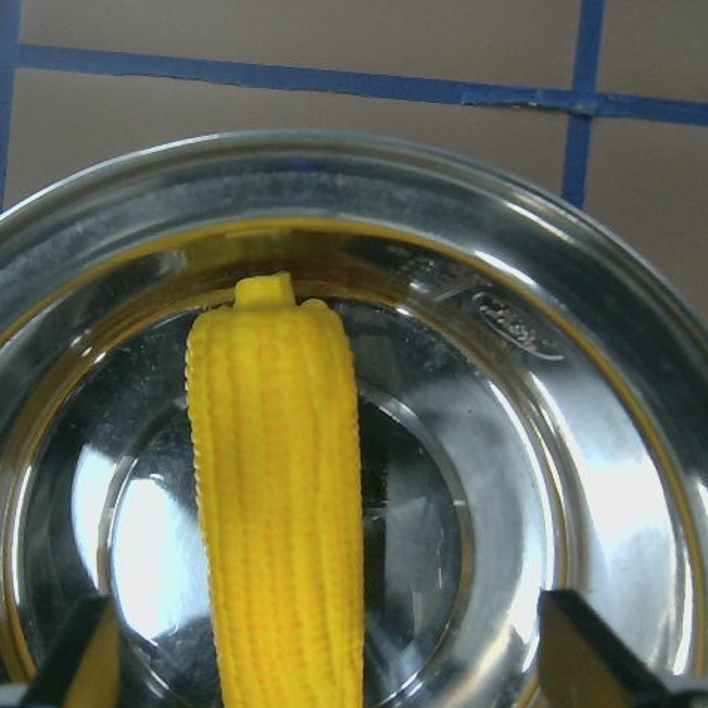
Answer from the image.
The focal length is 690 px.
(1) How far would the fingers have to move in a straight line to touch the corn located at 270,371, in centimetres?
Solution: roughly 6.3 cm
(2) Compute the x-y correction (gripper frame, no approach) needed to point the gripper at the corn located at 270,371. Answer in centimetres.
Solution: 1.2 cm to the left, then 5.1 cm up
